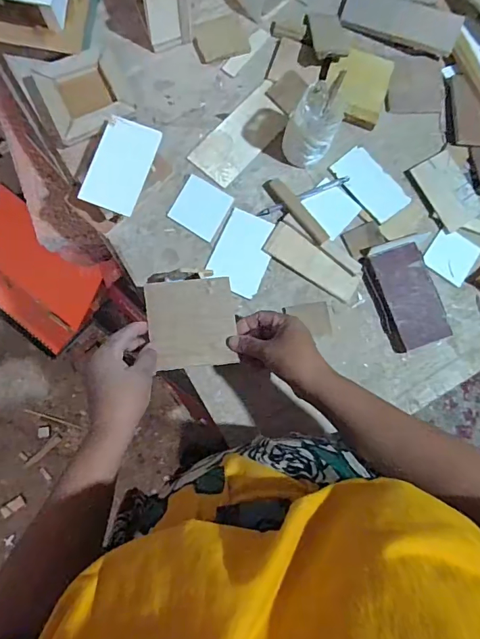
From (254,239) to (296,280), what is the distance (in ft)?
0.266

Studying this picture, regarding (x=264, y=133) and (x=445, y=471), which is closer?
(x=445, y=471)

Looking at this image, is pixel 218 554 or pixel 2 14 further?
pixel 2 14

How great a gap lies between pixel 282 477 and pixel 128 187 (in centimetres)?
39.0

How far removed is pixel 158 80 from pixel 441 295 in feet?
1.648

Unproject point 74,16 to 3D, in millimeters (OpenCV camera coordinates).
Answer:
(-220, -403, 564)

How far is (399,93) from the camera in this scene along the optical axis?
61.7cm

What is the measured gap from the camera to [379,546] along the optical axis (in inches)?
9.10

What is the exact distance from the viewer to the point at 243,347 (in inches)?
19.41

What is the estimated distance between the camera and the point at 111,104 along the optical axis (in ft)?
1.859

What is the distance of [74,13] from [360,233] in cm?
48.4

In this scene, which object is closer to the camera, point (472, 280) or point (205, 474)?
point (205, 474)

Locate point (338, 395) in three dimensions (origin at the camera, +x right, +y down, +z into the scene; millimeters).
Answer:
(103, 79, 444)

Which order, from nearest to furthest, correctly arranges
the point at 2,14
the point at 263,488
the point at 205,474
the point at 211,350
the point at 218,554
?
the point at 218,554 < the point at 263,488 < the point at 205,474 < the point at 211,350 < the point at 2,14

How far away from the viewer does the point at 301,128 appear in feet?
1.750

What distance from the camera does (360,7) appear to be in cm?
64.3

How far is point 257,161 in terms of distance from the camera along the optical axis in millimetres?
596

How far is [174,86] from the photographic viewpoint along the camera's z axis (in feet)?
1.984

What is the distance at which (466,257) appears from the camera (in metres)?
0.601

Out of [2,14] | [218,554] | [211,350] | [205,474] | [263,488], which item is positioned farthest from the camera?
[2,14]

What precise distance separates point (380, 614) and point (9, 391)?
128.2cm

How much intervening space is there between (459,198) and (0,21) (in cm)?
66.7

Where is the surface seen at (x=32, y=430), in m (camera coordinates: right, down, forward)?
(-0.609, 0.327, 1.248)
